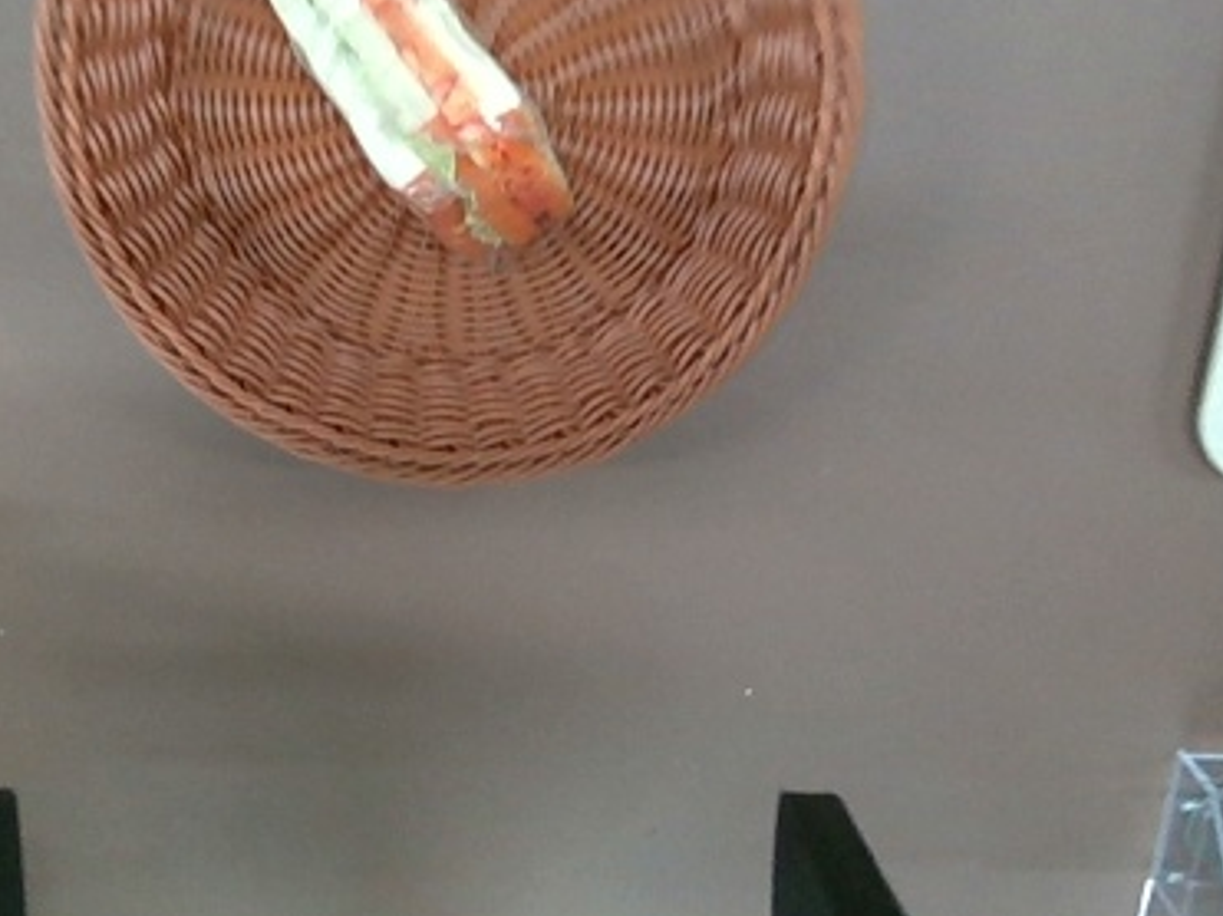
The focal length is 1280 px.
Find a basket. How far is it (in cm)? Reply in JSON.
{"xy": [199, 255], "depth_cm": 50.6}
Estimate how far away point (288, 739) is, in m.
0.610
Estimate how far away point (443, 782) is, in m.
0.615
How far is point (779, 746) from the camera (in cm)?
60.3
